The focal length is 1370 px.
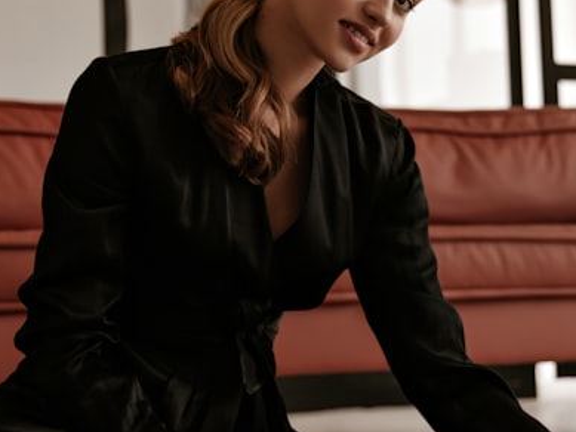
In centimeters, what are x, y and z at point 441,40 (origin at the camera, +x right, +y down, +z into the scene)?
(55, -62, 485)

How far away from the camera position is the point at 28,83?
437 centimetres

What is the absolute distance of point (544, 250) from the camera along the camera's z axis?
3.00 metres

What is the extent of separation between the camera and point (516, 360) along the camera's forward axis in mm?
2975

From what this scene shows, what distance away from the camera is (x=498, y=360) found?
117 inches

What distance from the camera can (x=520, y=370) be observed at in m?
4.40

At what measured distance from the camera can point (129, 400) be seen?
143cm

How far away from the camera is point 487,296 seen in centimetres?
294

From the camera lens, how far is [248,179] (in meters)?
1.56

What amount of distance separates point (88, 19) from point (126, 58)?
2925mm

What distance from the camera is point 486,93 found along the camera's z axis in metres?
4.86

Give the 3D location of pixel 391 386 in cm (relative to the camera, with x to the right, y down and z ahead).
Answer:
(28, 45, 363)

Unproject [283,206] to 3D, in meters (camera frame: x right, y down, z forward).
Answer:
(0.00, -0.01, 1.62)

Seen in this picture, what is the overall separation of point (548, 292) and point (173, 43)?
1583mm
